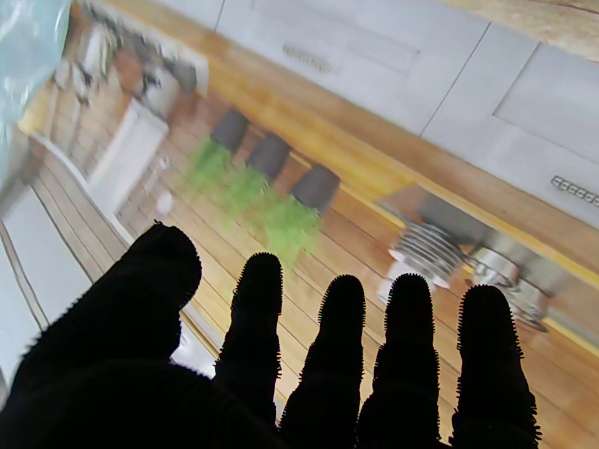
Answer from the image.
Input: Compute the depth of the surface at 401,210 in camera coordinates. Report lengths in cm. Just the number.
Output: 35.3
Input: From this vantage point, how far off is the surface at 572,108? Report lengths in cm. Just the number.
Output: 29.4
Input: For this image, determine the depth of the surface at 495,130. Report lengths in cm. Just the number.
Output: 32.4
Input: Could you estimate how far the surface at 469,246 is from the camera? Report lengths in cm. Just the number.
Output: 31.8
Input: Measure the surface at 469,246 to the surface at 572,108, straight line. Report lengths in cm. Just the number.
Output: 15.0
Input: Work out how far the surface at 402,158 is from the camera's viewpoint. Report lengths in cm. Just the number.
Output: 36.4
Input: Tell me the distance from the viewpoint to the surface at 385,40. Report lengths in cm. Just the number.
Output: 38.2
